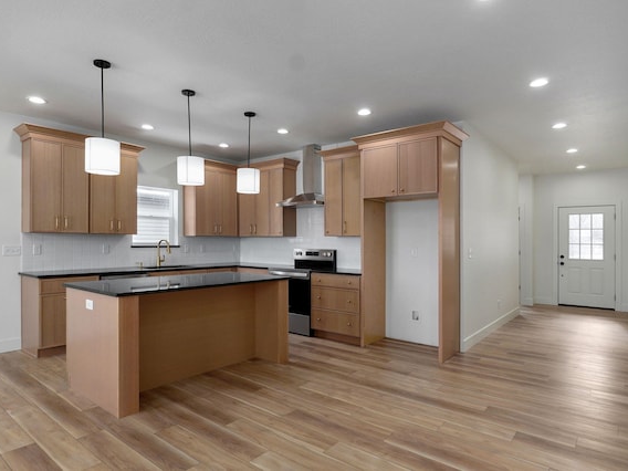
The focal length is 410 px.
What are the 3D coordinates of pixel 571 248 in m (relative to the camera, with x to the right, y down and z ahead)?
(5.16, 0.26, 8.35)

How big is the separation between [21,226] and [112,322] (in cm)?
269

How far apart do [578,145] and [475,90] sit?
3.19m

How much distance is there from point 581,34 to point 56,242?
18.5 ft

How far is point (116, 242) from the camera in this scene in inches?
219

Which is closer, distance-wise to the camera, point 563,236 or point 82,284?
point 82,284

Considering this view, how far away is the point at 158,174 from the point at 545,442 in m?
5.66

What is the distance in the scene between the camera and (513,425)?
2.93m

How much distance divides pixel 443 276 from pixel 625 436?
1.97 metres

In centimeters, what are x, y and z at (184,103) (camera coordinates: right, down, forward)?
(-137, -139, 427)

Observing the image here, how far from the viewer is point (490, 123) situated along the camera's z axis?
495 centimetres

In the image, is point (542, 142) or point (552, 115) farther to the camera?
point (542, 142)

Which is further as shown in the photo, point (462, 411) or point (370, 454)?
point (462, 411)

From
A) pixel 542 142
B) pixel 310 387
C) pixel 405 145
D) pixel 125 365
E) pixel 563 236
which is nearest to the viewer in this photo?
pixel 125 365

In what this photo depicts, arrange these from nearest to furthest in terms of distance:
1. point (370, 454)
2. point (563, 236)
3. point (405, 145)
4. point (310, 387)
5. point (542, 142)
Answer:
point (370, 454) < point (310, 387) < point (405, 145) < point (542, 142) < point (563, 236)

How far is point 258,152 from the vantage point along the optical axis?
22.1 ft

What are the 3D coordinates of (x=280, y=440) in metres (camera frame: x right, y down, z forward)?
(-0.22, 1.33, 2.64)

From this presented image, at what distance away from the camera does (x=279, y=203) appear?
6117mm

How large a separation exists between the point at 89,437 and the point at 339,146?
469cm

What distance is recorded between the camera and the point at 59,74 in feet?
11.5

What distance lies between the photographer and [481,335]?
5454mm

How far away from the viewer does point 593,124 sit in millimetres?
4973

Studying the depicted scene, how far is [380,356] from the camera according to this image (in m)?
4.60
